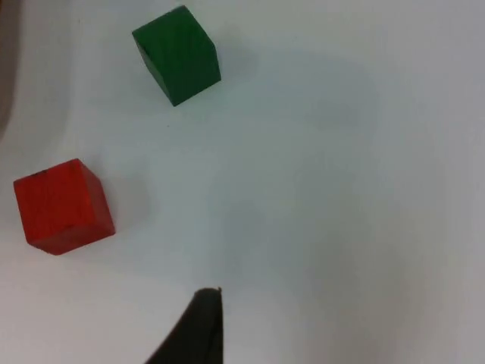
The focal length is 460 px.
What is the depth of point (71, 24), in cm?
43.5
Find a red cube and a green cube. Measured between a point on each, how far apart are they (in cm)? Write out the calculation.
Red cube: at (61, 205), depth ≈ 32.8 cm
Green cube: at (176, 55), depth ≈ 36.0 cm
Offset across the image ≈ 13.9 cm
Depth offset = 36.0 - 32.8 = 3.2 cm
Distance = √(offset across the image² + depth offset²) = √(13.9² + 3.2²) = 14.3 cm
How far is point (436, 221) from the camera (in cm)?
36.2
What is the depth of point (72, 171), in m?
0.34
